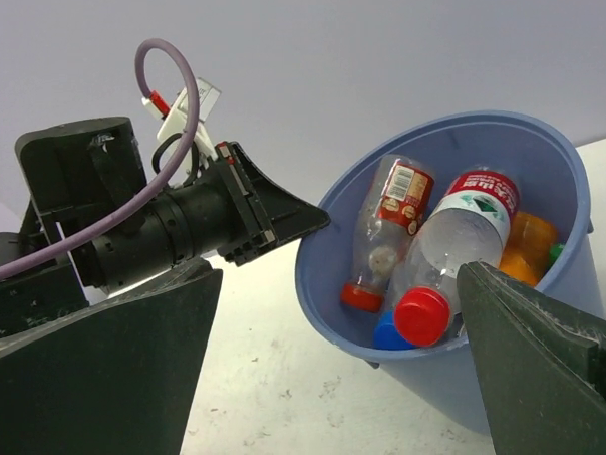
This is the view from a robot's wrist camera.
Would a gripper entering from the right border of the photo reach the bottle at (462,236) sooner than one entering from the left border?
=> Yes.
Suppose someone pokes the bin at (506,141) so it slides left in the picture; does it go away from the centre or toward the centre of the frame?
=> Toward the centre.
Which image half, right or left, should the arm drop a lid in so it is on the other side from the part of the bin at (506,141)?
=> Left.
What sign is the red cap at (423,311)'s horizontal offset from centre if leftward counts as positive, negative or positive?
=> Negative.
